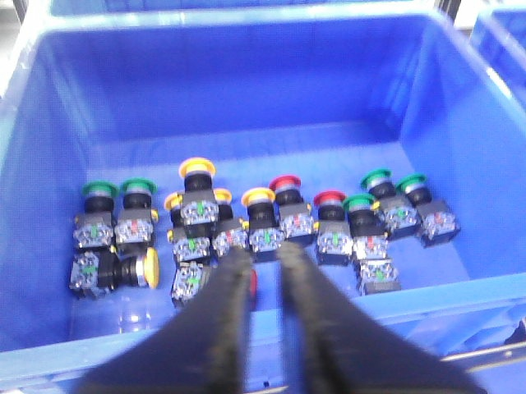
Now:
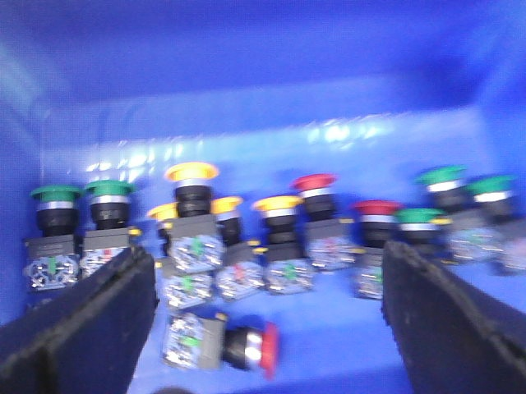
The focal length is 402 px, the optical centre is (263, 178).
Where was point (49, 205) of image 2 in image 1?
[94, 194]
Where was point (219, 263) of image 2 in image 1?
[215, 220]
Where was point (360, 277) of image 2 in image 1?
[320, 241]
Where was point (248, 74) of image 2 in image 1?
[237, 119]
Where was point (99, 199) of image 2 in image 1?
[130, 191]
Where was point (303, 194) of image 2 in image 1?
[277, 191]
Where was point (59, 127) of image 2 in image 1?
[103, 156]
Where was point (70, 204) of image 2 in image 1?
[109, 194]
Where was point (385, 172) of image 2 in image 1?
[338, 182]
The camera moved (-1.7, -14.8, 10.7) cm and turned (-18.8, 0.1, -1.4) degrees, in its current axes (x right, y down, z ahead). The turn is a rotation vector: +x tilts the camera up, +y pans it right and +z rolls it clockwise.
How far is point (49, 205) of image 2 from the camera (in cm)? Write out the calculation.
Match in image 1: (94, 194)
Lens distortion: small
With the camera's turn undone = (94, 194) rotated by (18.8, -0.1, 1.4) degrees = (87, 54)
Shift in y = 54 - 205 = -151 px
Pixels from centre = 54 - 178 = -124 px
Depth = (focal length * move down - pixels from centre * move ahead) / shift = (402 * (-14.8) - (-124) * 10.7) / (-151) = (-5949.6 - (-1326.8)) / (-151) = -4622.8 / (-151) = 30.6 cm
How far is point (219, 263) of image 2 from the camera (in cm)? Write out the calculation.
Match in image 1: (215, 220)
Lens distortion: small
With the camera's turn undone = (215, 220) rotated by (18.8, -0.1, 1.4) degrees = (214, 85)
Shift in y = 85 - 263 = -178 px
Pixels from centre = 85 - 178 = -93 px
Depth = (focal length * move down - pixels from centre * move ahead) / shift = (402 * (-14.8) - (-93) * 10.7) / (-178) = (-5949.6 - (-995.1)) / (-178) = -4954.5 / (-178) = 27.8 cm
